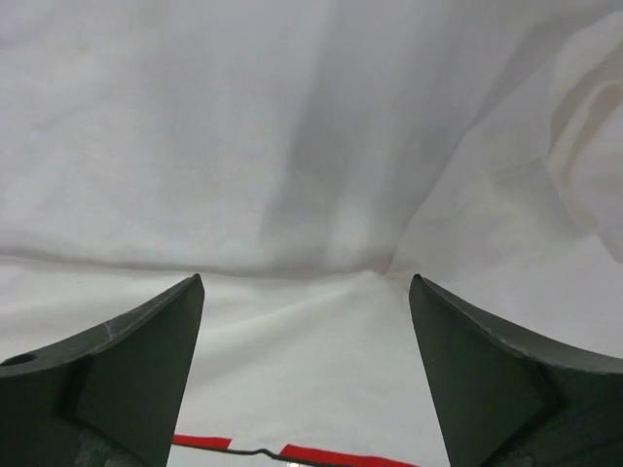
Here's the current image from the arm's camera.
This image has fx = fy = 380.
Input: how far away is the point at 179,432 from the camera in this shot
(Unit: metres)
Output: The depth is 0.259 m.
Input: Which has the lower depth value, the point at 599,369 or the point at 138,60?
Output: Going with the point at 599,369.
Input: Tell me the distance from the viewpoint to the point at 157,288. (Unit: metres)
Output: I'd say 0.217 m.
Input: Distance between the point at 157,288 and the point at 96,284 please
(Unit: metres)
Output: Somewhere around 0.037 m.
